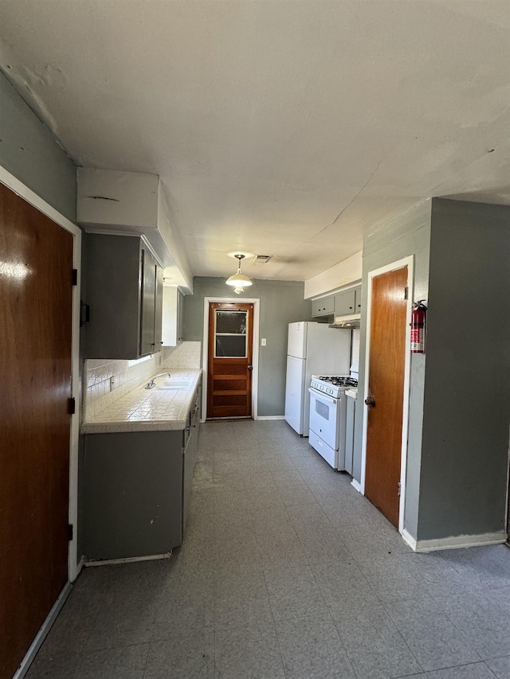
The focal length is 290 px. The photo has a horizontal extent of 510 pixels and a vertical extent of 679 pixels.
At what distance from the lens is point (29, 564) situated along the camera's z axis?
1.30 meters

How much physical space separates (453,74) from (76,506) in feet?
8.93

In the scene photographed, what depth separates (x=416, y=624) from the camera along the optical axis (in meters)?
1.50

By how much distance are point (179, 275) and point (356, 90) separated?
250 centimetres

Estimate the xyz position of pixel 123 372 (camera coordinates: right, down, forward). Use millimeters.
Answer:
(-1213, 310, 2693)

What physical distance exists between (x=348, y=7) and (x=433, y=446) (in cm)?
229

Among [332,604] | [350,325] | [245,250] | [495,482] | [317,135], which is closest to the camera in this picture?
[317,135]

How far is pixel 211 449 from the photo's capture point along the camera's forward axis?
146 inches

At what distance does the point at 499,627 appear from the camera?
1.50 metres

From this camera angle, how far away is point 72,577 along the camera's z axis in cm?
170

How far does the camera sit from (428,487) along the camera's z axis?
2037 millimetres

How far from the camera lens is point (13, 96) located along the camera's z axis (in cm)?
115

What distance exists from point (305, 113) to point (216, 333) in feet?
13.1

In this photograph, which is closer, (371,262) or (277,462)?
(371,262)

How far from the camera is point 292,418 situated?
4531 mm

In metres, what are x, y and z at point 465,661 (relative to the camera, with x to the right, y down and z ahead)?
(0.97, 1.48, 1.33)

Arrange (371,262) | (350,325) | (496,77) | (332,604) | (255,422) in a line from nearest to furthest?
1. (496,77)
2. (332,604)
3. (371,262)
4. (350,325)
5. (255,422)

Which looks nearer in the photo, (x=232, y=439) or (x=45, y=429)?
(x=45, y=429)

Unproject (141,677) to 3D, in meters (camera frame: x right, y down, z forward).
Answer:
(-0.48, 1.44, 1.23)

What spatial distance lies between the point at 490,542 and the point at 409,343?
1.58 m

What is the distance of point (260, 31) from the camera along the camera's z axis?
2.95 ft

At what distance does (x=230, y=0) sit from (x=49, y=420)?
177 cm

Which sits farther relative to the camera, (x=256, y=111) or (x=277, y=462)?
(x=277, y=462)
